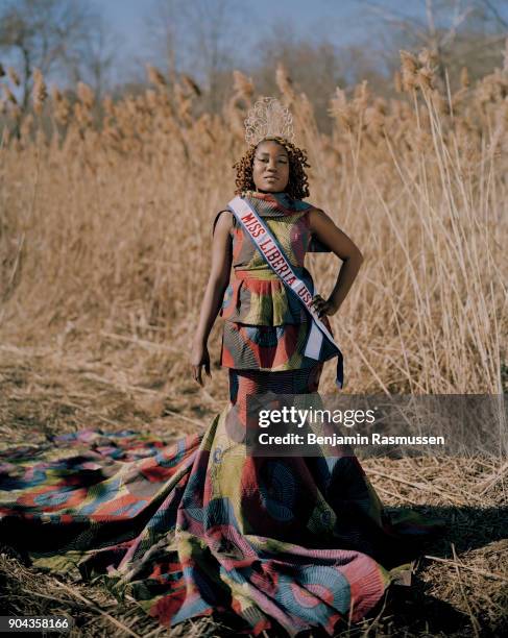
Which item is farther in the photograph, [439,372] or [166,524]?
[439,372]

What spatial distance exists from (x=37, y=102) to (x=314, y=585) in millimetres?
3498

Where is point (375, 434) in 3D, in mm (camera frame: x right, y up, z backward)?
(559, -532, -3018)

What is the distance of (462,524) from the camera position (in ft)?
7.36

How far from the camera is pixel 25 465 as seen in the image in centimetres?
269

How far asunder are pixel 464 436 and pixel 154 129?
366 cm

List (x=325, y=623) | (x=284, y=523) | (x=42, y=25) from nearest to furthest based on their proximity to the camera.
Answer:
1. (x=325, y=623)
2. (x=284, y=523)
3. (x=42, y=25)

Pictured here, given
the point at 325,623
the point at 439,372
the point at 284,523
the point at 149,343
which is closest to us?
the point at 325,623

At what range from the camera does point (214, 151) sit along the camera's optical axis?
15.4 ft

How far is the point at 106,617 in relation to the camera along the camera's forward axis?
5.65 ft

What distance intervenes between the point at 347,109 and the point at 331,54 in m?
22.2

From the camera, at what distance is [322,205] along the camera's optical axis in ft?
12.4

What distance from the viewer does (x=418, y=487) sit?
8.38 feet

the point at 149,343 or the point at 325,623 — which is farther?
the point at 149,343

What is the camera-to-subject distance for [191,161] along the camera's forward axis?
4.78 metres

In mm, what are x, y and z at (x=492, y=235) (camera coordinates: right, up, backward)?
(1044, 367, -2855)

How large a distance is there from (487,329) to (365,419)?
2.44 feet

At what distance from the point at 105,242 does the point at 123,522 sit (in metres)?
3.11

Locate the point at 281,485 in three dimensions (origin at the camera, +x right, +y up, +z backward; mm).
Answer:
(81, -494, -1941)

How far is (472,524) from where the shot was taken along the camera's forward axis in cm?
224

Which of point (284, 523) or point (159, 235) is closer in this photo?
point (284, 523)

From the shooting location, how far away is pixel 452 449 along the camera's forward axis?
2748 mm

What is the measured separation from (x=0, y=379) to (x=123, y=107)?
8.61ft
